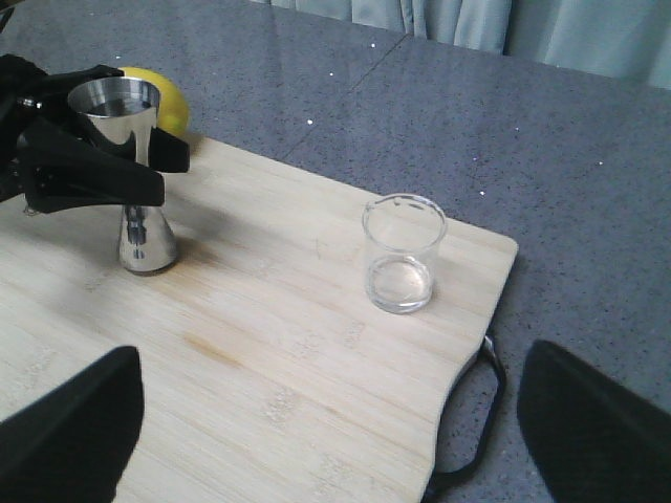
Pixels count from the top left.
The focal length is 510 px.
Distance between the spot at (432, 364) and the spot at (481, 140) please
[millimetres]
265 millimetres
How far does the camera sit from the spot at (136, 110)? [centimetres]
28.1 centimetres
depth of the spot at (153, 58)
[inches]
23.7 inches
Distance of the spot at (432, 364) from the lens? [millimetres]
296 millimetres
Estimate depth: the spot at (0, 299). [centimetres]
32.6 centimetres
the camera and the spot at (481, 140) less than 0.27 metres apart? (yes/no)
No
